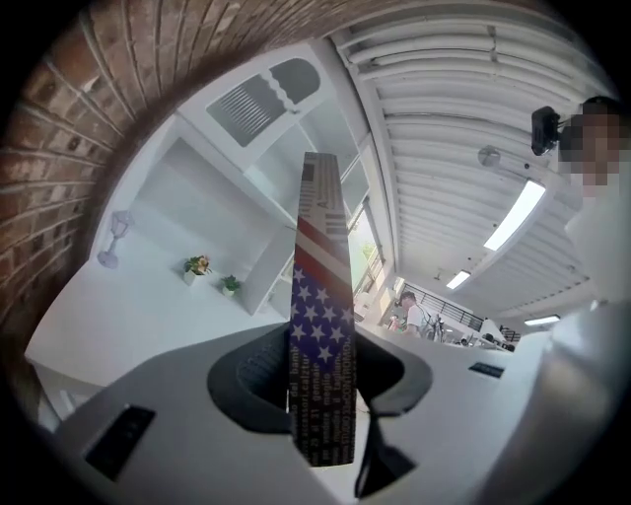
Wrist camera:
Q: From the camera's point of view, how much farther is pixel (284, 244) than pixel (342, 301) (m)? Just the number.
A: 0.690
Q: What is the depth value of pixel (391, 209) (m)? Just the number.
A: 2.251
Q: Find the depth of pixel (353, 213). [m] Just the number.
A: 0.993
